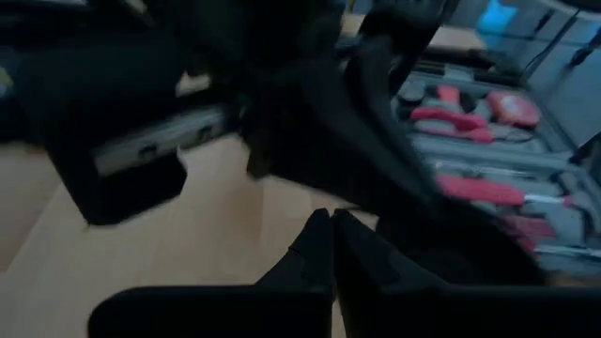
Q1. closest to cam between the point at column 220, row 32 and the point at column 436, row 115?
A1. the point at column 220, row 32

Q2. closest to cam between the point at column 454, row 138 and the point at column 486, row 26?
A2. the point at column 454, row 138

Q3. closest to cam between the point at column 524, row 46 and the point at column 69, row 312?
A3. the point at column 69, row 312

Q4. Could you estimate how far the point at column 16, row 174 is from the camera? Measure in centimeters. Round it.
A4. approx. 26 cm

